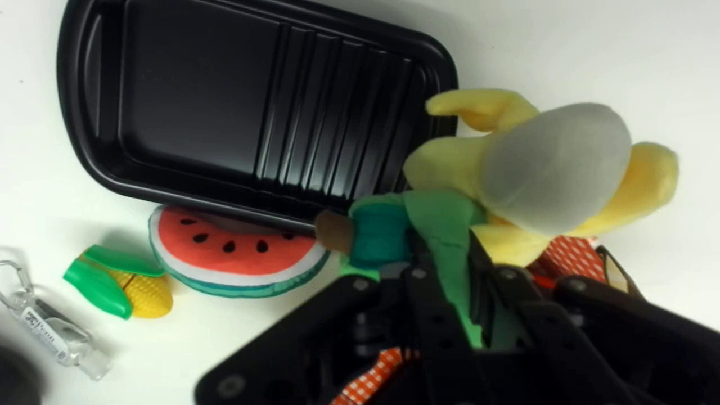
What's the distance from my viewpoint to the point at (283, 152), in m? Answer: About 0.306 m from the camera.
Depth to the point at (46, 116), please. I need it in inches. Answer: Looks like 11.7 in.
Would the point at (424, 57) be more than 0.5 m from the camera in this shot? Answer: no
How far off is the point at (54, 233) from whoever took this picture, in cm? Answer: Depth: 33.2 cm.
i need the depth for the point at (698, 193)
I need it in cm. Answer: 32.5 cm.
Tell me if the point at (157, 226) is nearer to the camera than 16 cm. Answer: no
